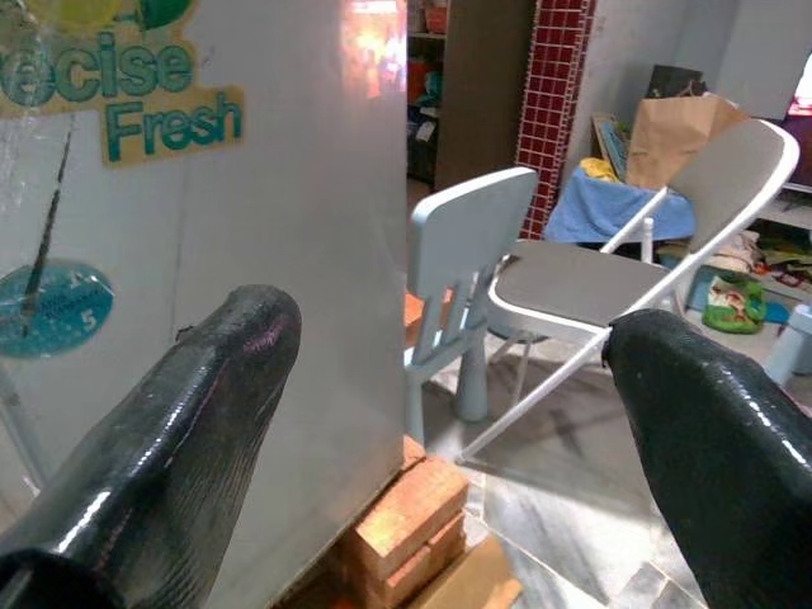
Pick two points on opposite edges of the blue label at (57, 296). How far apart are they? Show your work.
Real size ~ 6.1 cm
Endpoints: (57, 261), (57, 353)
Size in the image = 353 - 261 = 92 px
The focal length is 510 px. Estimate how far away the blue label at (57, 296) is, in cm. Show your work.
Depth = focal length * real size / size in the image = 510 * 6.1 / 92 = 33.8 cm
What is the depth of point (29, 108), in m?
0.281
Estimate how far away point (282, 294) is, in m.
0.103
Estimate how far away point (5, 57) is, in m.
0.267
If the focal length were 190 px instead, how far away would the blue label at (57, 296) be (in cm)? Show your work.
Depth = focal length * real size / size in the image = 190 * 6.1 / 92 = 12.6 cm
